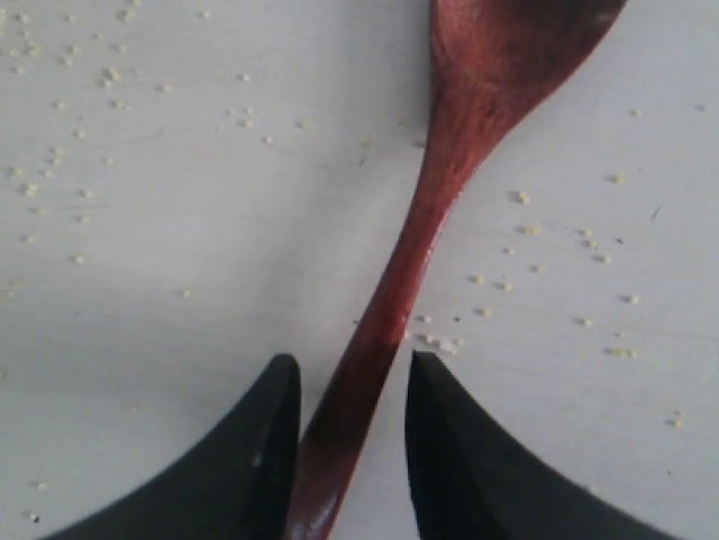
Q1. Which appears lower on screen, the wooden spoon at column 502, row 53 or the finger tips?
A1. the finger tips

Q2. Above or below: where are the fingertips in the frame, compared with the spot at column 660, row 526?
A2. above

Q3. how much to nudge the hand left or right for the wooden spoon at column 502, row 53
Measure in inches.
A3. right by 1.3

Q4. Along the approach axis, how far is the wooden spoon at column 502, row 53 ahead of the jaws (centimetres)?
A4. 3.2

